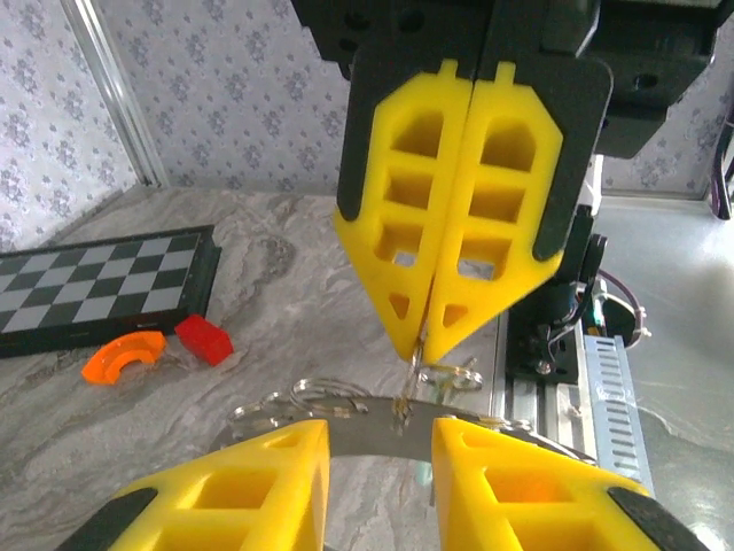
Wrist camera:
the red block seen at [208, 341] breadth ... 4.1 cm
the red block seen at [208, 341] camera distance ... 48.8 cm
